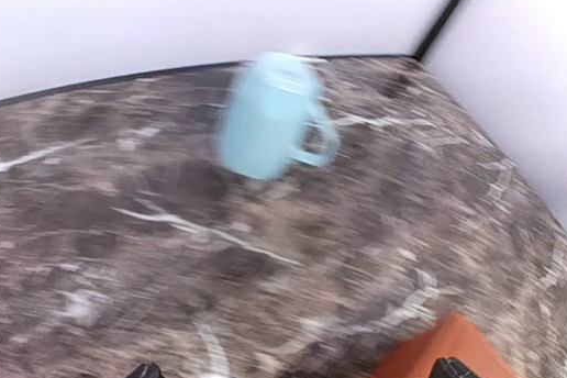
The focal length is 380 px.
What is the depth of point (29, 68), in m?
0.337
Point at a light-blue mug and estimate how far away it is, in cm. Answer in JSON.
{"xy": [274, 106], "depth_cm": 31.9}
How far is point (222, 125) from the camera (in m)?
0.376
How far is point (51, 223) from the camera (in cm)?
27.3
